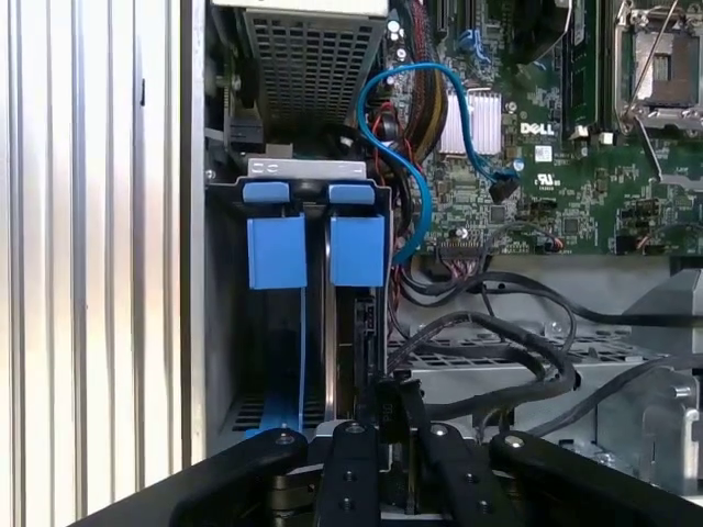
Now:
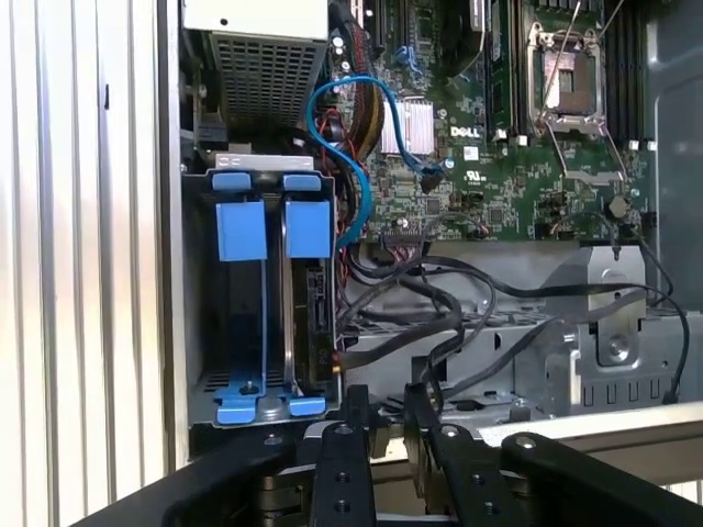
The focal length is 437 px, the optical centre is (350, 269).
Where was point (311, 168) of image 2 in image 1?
[363, 176]
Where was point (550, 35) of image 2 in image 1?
[644, 13]
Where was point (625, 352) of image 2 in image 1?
out of view
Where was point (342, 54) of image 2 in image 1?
[397, 40]
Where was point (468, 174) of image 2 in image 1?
[539, 177]
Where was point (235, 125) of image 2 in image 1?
[276, 123]
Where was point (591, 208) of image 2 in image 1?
[686, 218]
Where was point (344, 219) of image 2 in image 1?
[397, 230]
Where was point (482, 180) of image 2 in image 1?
[556, 185]
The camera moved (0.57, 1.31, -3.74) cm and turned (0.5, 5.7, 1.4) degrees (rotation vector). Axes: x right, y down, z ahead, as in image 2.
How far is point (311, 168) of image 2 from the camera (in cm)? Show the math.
Same point in image 1: (363, 176)
Lens distortion: small
Corrected for the turn = (363, 176) rotated by (-0.5, -5.7, -1.4) degrees = (317, 180)
Shift in y = 180 - 168 = 12 px
Pixels from centre = 180 - 269 = -89 px
Depth = (focal length × move down - pixels from centre × move ahead) / shift = (437 × 1.31 - (-89) × (-3.74)) / 12 = (572.47 - 332.86) / 12 = 239.61 / 12 = 20.0 cm
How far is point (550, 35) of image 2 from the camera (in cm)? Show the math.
Same point in image 1: (644, 13)
Lens distortion: small
Corrected for the turn = (644, 13) rotated by (-0.5, -5.7, -1.4) degrees = (578, 26)
Shift in x = 578 - 550 = 28 px
Pixels from centre = 578 - 350 = 228 px
Depth = (focal length × move right - pixels from centre × move ahead) / shift = (437 × 0.57 - 228 × (-3.74)) / 28 = (249.09 - (-852.72)) / 28 = 1101.81 / 28 = 39.4 cm
